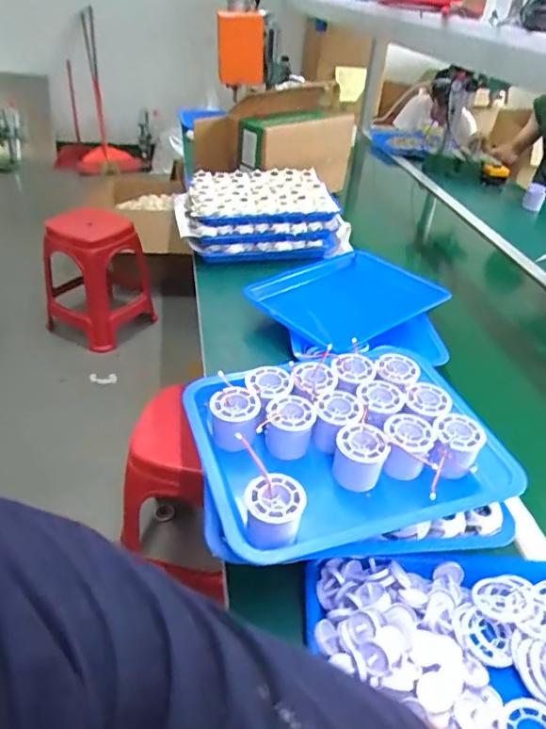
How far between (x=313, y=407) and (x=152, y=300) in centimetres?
162.1

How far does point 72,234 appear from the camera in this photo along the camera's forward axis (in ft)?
6.23

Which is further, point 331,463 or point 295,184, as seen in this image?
point 295,184

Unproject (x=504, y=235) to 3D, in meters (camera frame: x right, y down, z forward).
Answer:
(0.854, -0.475, 1.946)

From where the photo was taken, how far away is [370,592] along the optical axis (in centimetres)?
53.6

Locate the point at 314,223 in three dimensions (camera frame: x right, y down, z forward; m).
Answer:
(0.096, -0.323, 1.211)

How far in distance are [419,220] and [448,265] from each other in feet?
0.71

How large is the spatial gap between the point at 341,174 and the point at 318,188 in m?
0.42

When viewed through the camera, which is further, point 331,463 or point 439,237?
point 439,237

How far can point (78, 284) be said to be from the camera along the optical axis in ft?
6.89

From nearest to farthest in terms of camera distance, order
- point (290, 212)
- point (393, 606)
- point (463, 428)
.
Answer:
point (393, 606) < point (463, 428) < point (290, 212)

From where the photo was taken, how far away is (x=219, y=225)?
1147mm

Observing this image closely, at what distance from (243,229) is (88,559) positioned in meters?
1.02

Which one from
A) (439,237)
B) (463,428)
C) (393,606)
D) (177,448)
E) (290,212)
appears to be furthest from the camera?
(439,237)

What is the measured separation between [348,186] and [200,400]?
6.770ft

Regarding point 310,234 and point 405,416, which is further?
point 310,234

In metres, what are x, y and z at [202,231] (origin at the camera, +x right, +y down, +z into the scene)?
(-0.152, -0.289, 1.141)

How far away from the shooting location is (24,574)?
0.639ft

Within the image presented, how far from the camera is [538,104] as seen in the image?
6.762 feet

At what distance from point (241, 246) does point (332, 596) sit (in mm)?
829

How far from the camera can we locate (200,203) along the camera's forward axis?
3.743 feet

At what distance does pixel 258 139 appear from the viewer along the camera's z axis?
136.1 centimetres

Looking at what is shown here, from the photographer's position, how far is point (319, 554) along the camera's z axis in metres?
0.50
